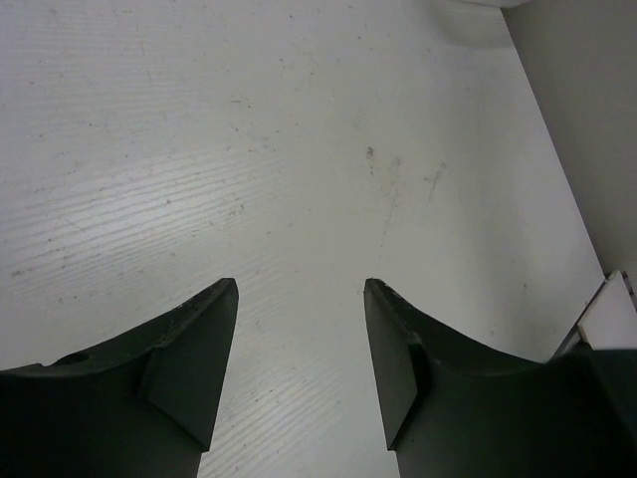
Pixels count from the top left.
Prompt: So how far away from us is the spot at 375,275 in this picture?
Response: about 28.9 centimeters

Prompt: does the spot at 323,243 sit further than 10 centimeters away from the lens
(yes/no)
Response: yes

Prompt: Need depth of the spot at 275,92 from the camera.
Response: about 26.9 centimeters

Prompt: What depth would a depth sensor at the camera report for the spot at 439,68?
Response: about 40.4 centimeters

